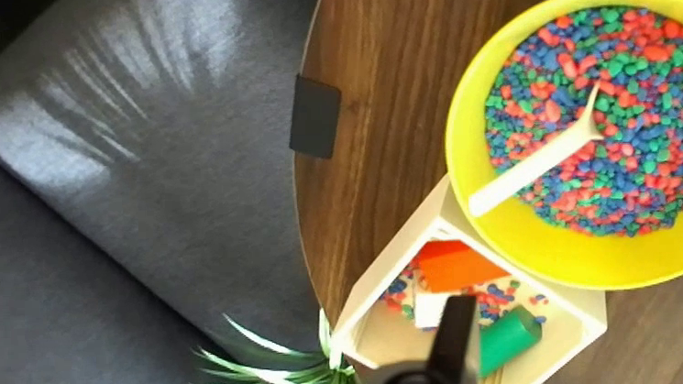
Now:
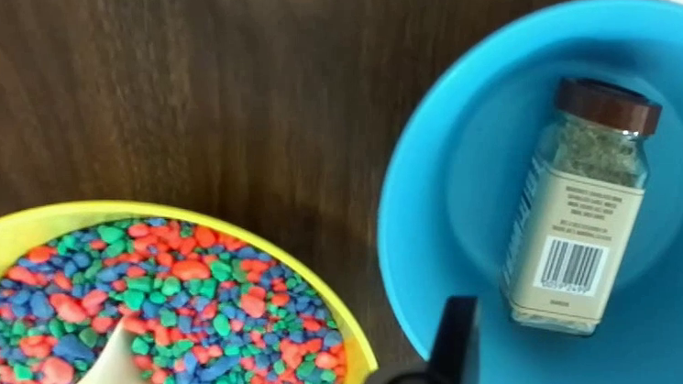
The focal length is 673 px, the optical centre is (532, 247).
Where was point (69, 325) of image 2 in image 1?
[565, 79]
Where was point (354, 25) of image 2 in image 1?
out of view
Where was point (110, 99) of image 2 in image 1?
out of view
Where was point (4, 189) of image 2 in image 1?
out of view
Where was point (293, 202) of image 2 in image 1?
out of view
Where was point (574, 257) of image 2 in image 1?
out of view
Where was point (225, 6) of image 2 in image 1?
out of view
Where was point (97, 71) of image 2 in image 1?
out of view
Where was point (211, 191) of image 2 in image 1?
out of view
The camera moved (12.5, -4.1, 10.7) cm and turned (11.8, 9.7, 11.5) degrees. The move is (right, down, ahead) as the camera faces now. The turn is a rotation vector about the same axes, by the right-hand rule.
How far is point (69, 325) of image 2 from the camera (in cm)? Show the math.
Match in image 1: (565, 79)
Lens distortion: small
With the camera's turn undone = (565, 79) rotated by (-11.8, -9.7, -11.5) degrees = (432, 228)
Shift in x = 432 - 69 = 363 px
Pixels from centre = 432 - 532 = -100 px
Depth = (focal length * move right - pixels from centre * move ahead) / shift = (673 * 12.5 - (-100) * 10.7) / 363 = (8412.5 - (-1070)) / 363 = 9482.5 / 363 = 26.1 cm
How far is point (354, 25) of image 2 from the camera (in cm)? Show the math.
Match in image 1: out of view, so can't triangulate
Estimated depth: about 27.7 cm
